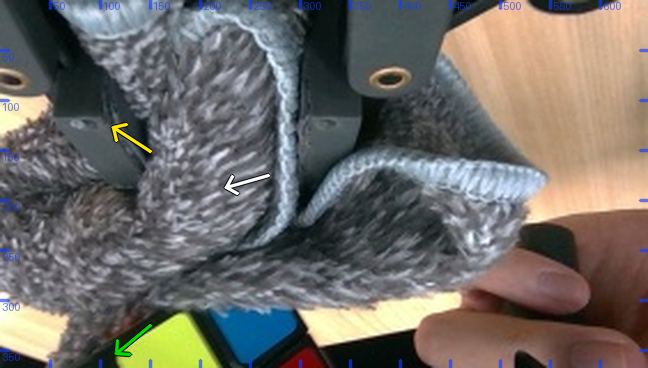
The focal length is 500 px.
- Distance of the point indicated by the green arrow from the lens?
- 3.5 inches
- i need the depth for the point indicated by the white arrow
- 3.1 inches
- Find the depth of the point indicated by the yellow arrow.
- 2.9 inches
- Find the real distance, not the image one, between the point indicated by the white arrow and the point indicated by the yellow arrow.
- 0.8 inches
